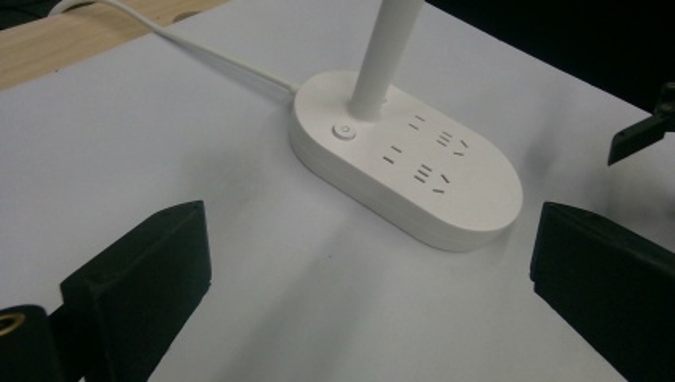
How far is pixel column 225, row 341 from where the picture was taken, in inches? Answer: 6.9in
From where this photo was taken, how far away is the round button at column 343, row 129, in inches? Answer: 9.3in
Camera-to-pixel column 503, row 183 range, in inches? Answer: 9.6in
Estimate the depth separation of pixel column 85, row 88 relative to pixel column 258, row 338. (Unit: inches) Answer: 2.9in
